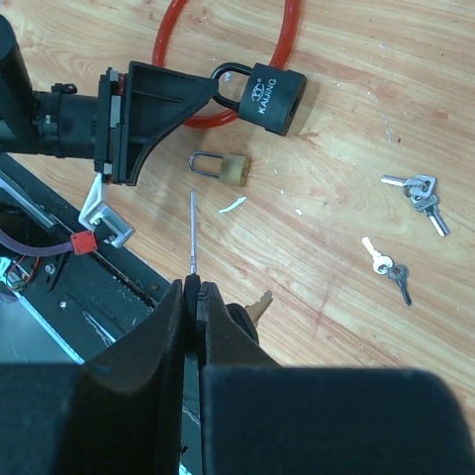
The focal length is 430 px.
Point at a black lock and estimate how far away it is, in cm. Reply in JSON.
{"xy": [265, 108], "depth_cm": 38.6}
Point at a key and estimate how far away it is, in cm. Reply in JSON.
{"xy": [397, 272], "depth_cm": 35.0}
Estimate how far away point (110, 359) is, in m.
0.081
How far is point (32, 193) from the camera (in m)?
0.617
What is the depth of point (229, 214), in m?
0.438
